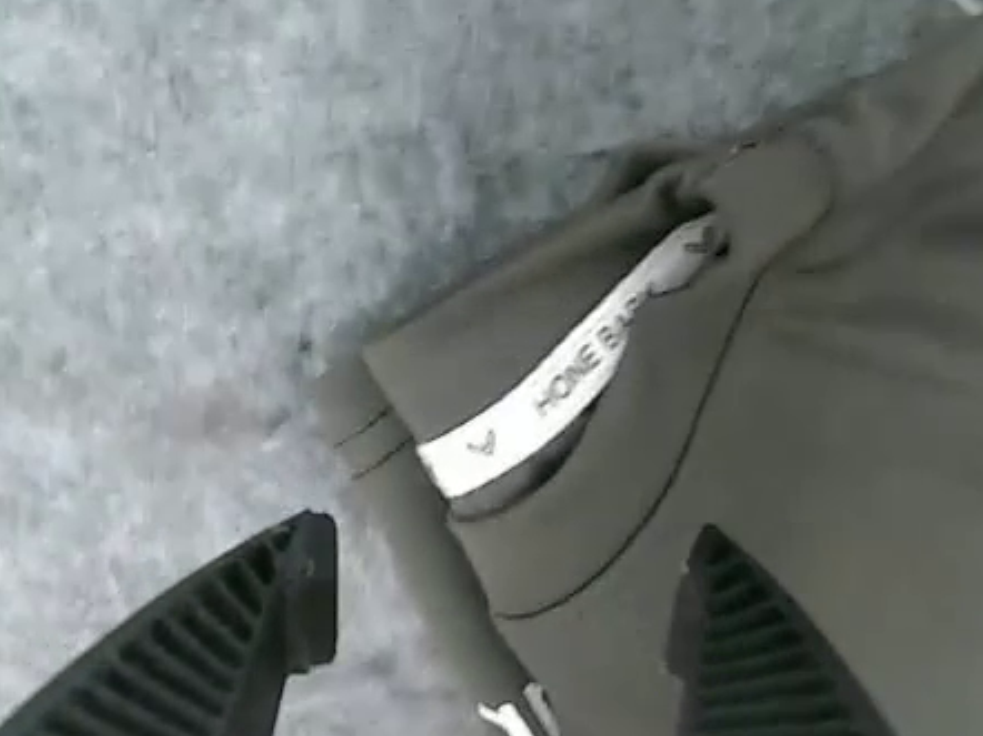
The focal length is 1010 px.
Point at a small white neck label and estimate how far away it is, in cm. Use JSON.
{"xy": [566, 370], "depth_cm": 15.3}
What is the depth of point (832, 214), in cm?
14.4
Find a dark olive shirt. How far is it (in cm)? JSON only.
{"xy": [879, 403], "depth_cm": 15.0}
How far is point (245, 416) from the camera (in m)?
0.177
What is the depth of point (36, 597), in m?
0.189
